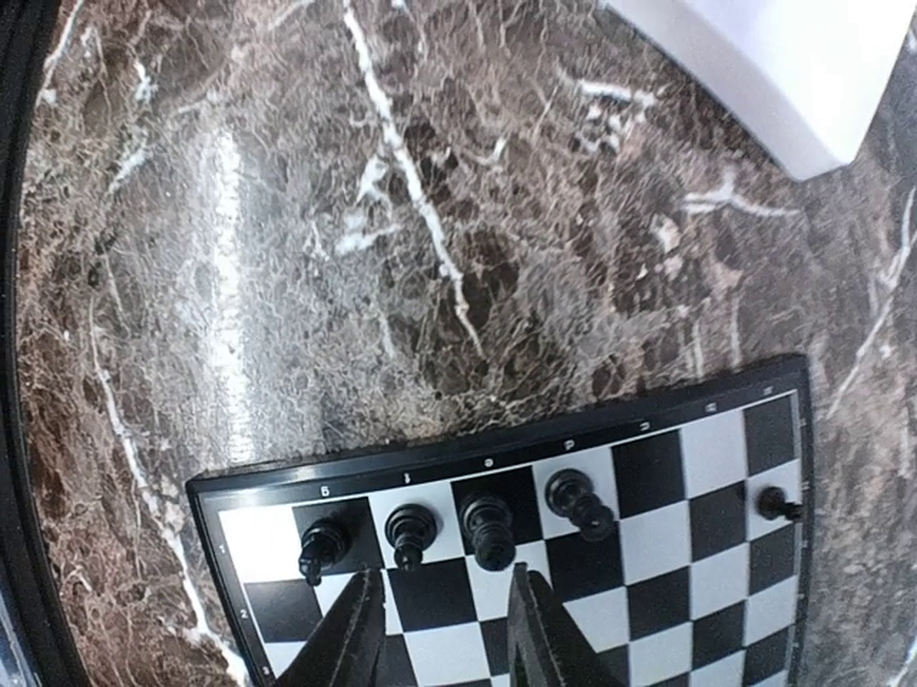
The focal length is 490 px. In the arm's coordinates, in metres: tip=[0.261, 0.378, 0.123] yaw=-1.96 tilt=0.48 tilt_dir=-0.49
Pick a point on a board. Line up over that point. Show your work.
Board: pixel (689, 597)
Going straight down, the gripper lands at: (435, 490)
Gap right in the picture: about 0.112 m
Gap up in the picture: about -0.059 m
Picture right, in the arm's axes = (cos(yaw), sin(yaw)) = (cos(-1.96), sin(-1.96)) = (-0.379, -0.925)
Picture up, in the arm's axes = (-sin(yaw), cos(yaw)) = (0.925, -0.379)
Move = gap right * picture right + gap up * picture up = 0.112 * (-0.379, -0.925) + (-0.059) * (0.925, -0.379) = (-0.097, -0.081) m
Target = tip + move = (0.261, 0.378) + (-0.097, -0.081) = (0.164, 0.297) m
Length of the move = sqrt((-0.097)^2 + (-0.081)^2) = 0.126 m
Lined up already (within 0.02 m)? 0.126 >= 0.02, so no
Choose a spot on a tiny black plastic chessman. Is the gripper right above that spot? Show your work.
Tiny black plastic chessman: pixel (411, 523)
Going straight down, the gripper lands at: (435, 490)
Gap right in the picture: about -0.009 m
Gap up in the picture: about -0.010 m
Picture right, in the arm's axes = (cos(yaw), sin(yaw)) = (cos(-1.96), sin(-1.96)) = (-0.379, -0.925)
Picture up, in the arm's axes = (-sin(yaw), cos(yaw)) = (0.925, -0.379)
Move = gap right * picture right + gap up * picture up = -0.009 * (-0.379, -0.925) + (-0.010) * (0.925, -0.379) = (-0.006, 0.012) m
Target = tip + move = (0.261, 0.378) + (-0.006, 0.012) = (0.255, 0.390) m
Length of the move = sqrt((-0.006)^2 + 0.012^2) = 0.013 m
Lined up (within 0.02 m)? 0.013 < 0.02, so yes
